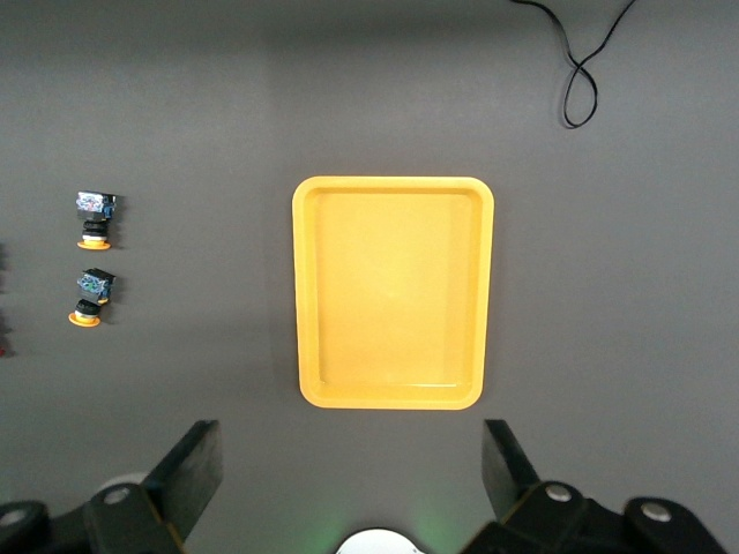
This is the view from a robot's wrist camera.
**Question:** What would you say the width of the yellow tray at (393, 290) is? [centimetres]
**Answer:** 26.6 centimetres

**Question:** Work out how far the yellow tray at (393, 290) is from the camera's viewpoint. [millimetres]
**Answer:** 643 millimetres

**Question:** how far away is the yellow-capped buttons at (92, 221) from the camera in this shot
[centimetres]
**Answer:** 61.2 centimetres

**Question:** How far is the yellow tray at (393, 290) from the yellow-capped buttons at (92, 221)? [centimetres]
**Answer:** 42.8 centimetres

